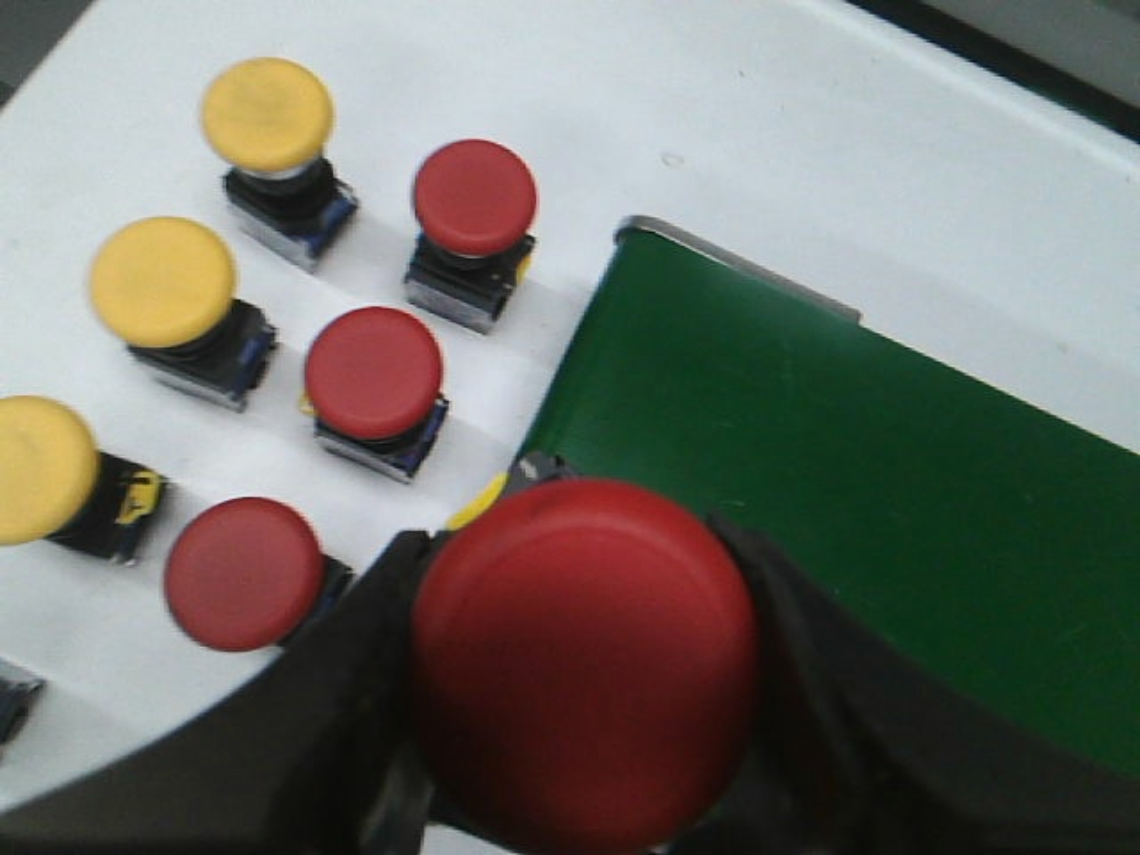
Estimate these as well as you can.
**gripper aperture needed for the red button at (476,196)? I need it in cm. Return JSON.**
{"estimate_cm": 3.6}

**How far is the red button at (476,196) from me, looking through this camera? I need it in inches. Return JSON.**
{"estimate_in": 10.3}

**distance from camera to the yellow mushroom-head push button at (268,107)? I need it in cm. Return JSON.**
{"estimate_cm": 26.0}

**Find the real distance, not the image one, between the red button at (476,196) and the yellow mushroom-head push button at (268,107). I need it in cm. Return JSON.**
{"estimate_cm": 6.6}

